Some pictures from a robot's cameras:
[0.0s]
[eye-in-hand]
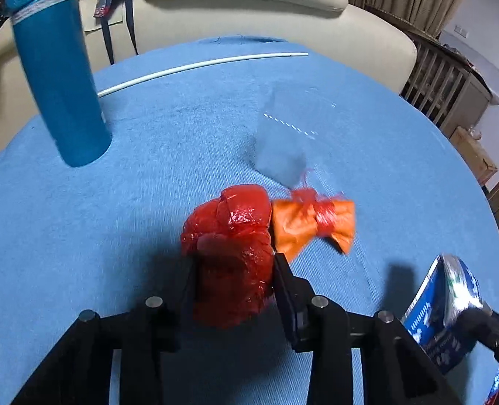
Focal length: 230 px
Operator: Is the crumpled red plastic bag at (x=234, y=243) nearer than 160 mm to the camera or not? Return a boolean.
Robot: True
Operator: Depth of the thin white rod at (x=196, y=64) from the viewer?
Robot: Estimated at 336 mm.
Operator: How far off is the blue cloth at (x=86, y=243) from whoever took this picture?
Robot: Estimated at 141 mm.
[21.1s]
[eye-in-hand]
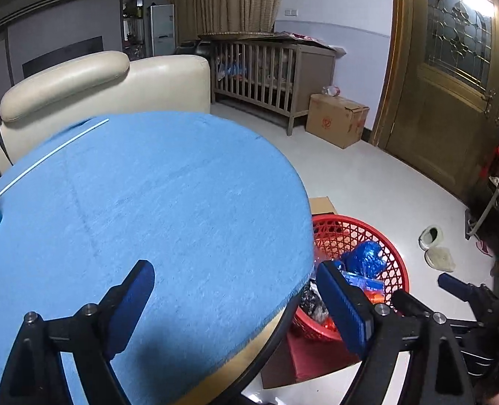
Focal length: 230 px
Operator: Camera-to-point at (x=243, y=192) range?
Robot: Depth: 375 mm.
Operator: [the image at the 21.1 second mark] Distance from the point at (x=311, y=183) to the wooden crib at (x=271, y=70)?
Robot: Roughly 1134 mm.
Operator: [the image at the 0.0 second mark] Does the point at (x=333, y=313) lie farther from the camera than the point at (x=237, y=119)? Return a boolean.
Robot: False
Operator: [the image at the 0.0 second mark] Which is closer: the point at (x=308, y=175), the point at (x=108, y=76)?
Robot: The point at (x=308, y=175) is in front.
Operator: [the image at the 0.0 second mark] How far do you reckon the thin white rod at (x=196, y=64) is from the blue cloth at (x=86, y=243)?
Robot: approx 338 mm
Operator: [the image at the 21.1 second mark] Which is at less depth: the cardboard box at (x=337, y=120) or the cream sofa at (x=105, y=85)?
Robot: That's the cream sofa.
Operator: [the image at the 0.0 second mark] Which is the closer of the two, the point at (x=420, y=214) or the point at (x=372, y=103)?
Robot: It's the point at (x=420, y=214).
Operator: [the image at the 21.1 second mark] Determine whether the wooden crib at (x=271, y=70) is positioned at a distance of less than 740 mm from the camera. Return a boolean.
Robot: False
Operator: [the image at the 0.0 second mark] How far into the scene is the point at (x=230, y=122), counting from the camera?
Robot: It's about 245 mm away.
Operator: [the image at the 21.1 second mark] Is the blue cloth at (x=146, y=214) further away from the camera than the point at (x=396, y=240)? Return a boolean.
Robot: False
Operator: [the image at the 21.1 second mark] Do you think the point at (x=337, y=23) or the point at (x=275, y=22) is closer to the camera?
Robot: The point at (x=337, y=23) is closer.
